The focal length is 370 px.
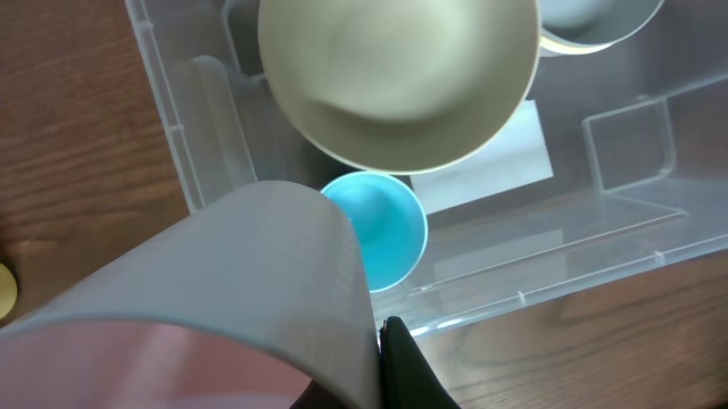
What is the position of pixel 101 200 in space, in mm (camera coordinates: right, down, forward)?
(-224, -4, 309)

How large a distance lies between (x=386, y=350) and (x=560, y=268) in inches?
7.10

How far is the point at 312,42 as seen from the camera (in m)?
0.254

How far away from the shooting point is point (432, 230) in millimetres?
326

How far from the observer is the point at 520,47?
0.231 meters

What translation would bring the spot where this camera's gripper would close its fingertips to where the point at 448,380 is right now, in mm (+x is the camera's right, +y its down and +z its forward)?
(76, 128, 245)

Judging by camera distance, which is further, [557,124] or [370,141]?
[557,124]

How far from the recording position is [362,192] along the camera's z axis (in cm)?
28.6

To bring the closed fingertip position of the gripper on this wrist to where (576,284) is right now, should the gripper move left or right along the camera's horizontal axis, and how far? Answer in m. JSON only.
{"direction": "right", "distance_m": 0.113}

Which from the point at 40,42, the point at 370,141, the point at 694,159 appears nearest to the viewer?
the point at 370,141

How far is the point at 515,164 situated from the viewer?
0.324m

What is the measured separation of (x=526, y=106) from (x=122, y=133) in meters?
0.343

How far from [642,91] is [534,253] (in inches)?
6.85

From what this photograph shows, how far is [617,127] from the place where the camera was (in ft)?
1.077

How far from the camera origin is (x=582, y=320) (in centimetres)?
34.3

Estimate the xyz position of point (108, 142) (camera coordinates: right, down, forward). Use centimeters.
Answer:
(-21.6, -5.3, 30.5)

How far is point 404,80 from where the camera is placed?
0.283 metres

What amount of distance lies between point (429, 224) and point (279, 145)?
0.146 meters

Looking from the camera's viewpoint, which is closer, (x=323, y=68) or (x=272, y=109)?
(x=323, y=68)

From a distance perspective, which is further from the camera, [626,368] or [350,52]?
[626,368]

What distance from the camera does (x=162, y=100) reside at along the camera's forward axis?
17.5 centimetres

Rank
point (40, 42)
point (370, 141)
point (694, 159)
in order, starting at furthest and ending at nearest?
point (694, 159)
point (40, 42)
point (370, 141)

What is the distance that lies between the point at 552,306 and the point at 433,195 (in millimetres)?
153

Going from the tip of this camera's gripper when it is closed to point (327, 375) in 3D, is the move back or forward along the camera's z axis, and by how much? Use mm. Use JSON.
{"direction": "back", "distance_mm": 34}

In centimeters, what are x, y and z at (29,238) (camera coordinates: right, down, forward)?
(-28.5, 2.7, 30.8)

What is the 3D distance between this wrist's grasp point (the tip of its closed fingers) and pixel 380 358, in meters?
0.023

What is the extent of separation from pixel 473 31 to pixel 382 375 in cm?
26.4
